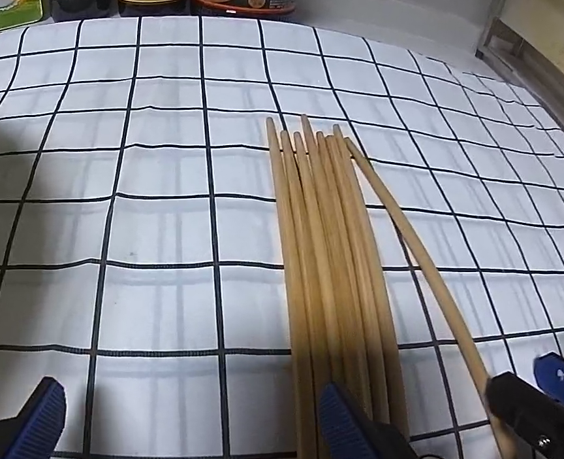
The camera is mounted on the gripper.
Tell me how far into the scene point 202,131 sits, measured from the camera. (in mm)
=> 222mm
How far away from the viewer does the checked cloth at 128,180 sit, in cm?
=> 18.5cm
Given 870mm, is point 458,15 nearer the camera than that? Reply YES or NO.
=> YES
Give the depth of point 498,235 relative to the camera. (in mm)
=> 223mm
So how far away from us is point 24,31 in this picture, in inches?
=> 9.5in
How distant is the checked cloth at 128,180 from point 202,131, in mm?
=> 57mm
